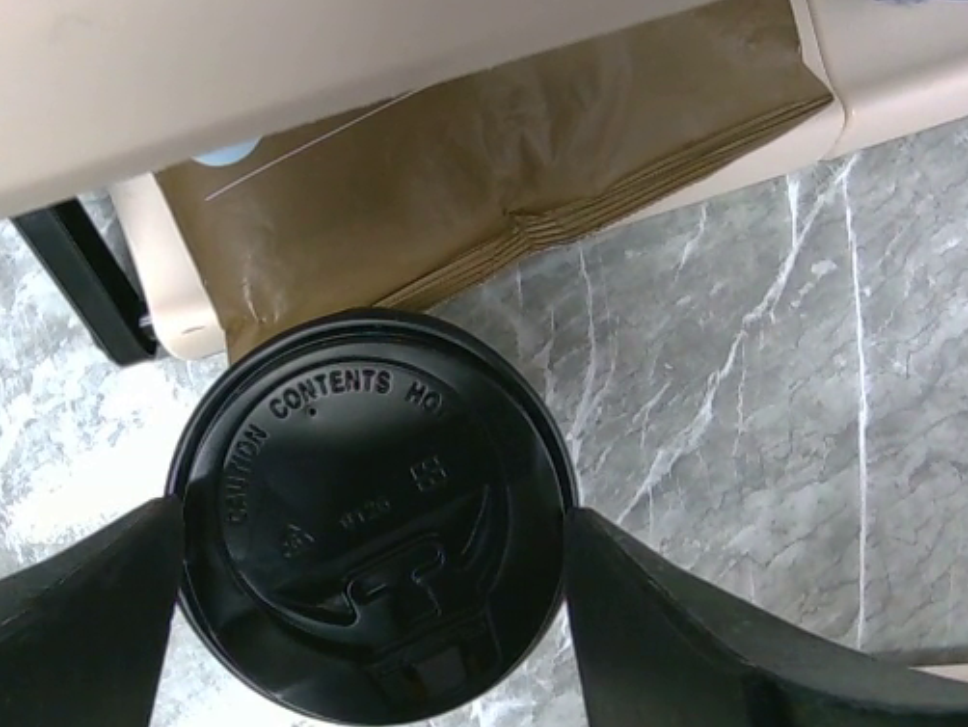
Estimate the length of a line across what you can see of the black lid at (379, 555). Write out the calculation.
Real size: about 8.6 cm
Edges: (350, 312), (400, 722)
Size in pixels = sqrt((400 - 350)^2 + (722 - 312)^2) = 413 px
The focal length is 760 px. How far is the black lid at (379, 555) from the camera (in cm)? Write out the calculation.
Depth = focal length * real size / size in pixels = 760 * 8.6 / 413 = 15.8 cm
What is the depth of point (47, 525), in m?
0.268
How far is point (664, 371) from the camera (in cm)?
27.0
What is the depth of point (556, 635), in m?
0.277
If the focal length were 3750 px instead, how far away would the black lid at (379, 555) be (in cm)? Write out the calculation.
Depth = focal length * real size / size in pixels = 3750 * 8.6 / 413 = 78.1 cm
